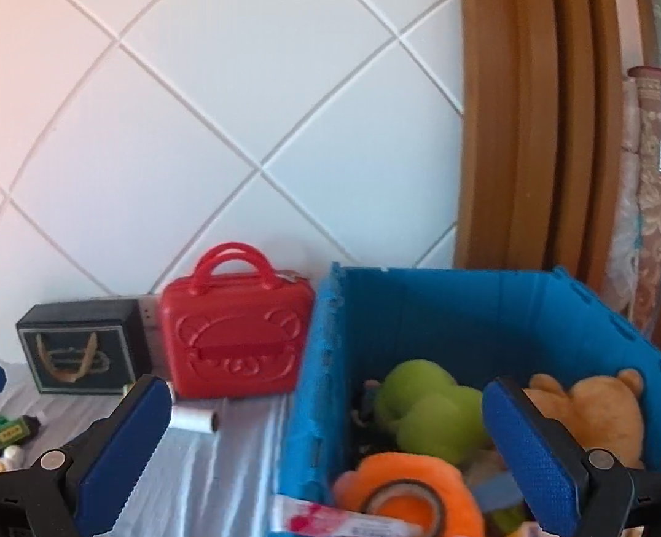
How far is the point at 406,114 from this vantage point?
29.71 inches

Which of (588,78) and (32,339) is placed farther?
(588,78)

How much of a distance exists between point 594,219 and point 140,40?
1115mm

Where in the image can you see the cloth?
(212, 493)

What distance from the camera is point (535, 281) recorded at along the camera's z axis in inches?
22.60

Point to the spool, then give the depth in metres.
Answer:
(193, 418), 0.598 metres

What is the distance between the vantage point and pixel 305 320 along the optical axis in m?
0.668

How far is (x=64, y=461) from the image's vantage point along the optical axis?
6.2 cm

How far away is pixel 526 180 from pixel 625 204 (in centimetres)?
42.5

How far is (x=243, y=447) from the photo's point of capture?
579 mm

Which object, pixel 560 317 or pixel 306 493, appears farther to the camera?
pixel 560 317

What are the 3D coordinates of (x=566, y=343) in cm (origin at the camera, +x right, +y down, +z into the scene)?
(36.2, 11.5, 49.3)

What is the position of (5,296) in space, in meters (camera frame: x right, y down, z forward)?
(-0.779, 0.068, 0.661)

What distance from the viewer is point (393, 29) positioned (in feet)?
2.247

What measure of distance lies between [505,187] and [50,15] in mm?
1057

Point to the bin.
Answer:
(457,301)

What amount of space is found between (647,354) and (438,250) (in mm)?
593

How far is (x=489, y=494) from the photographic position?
0.272 metres

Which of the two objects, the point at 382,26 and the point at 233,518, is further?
the point at 382,26

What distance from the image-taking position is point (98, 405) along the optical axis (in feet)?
2.081
